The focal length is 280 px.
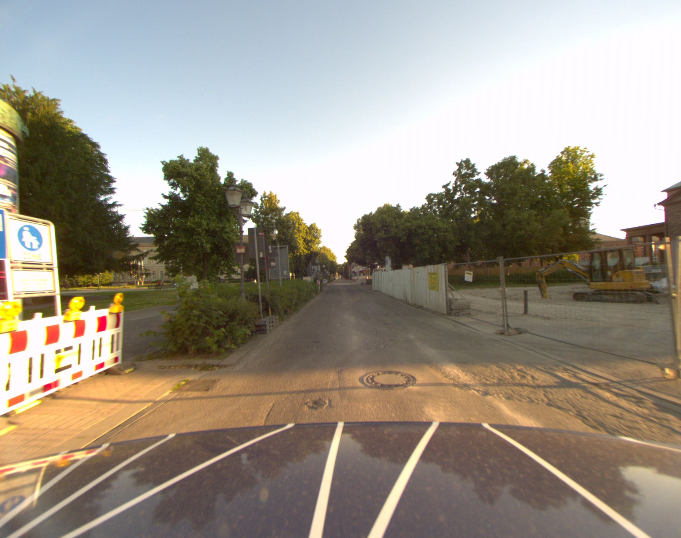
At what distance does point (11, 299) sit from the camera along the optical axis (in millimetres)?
4449

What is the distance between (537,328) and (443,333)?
2737 mm

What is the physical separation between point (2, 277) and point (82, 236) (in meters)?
18.6

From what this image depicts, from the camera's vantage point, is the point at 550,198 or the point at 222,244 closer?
the point at 222,244

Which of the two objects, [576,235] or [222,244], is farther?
[576,235]

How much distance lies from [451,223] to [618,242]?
8029 cm

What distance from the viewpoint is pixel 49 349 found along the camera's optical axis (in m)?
3.59

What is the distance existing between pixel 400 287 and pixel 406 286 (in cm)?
184

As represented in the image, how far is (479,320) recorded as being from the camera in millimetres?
9696

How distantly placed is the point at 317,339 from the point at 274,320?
5.97ft

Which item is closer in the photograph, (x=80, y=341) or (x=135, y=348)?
(x=80, y=341)

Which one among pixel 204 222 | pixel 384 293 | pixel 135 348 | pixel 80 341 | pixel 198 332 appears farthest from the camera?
pixel 384 293

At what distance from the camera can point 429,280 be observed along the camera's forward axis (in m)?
12.6

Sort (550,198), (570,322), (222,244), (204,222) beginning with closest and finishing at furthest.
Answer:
(570,322) < (204,222) < (222,244) < (550,198)

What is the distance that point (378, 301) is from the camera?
60.4 ft

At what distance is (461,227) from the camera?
33.3 meters

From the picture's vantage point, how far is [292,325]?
10472mm

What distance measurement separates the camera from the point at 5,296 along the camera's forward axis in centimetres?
426

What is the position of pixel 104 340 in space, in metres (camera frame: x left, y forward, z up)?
(3.79, 4.47, -1.14)

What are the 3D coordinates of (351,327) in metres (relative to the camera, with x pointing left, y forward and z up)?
(-0.37, 9.54, -2.00)

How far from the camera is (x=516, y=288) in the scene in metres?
27.1

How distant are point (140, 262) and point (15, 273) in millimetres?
22422

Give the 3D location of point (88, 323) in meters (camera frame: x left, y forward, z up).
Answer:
(9.48, 10.53, -2.08)
